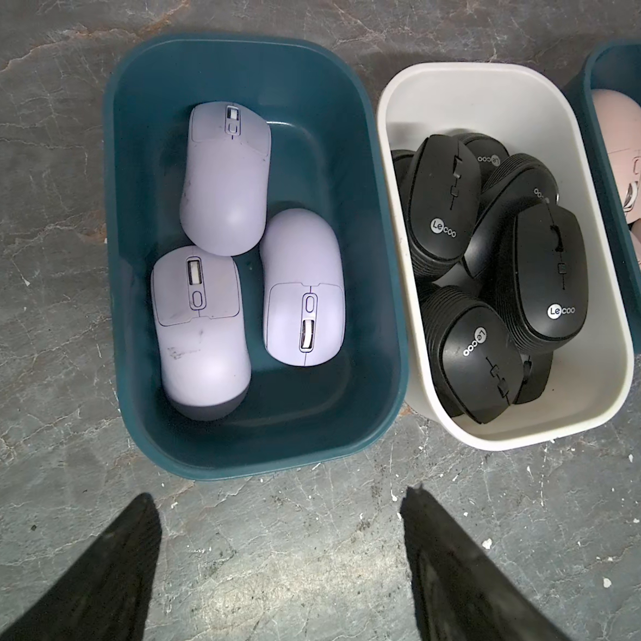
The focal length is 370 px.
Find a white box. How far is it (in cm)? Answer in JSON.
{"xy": [503, 100], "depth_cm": 28.8}
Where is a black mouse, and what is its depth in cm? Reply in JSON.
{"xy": [441, 180], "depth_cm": 25.0}
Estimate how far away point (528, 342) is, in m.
0.25
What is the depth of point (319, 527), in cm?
26.1
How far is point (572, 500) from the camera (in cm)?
30.0
